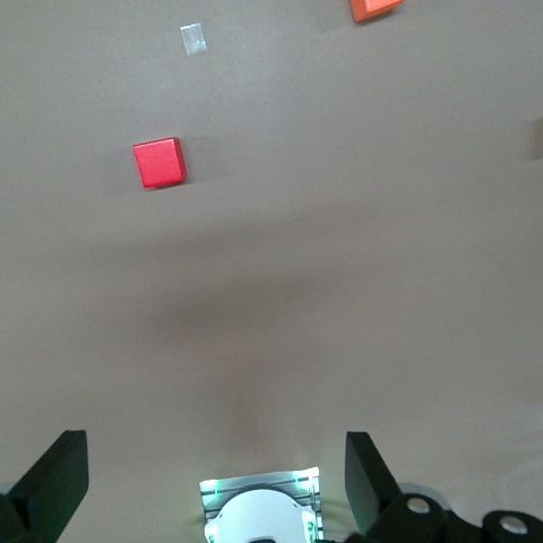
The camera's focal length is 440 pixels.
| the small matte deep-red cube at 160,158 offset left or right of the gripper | left: 8.8 cm |
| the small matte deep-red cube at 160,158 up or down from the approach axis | up |
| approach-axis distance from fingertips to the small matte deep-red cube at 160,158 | 35.4 cm |
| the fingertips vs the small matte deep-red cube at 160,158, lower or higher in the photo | lower |
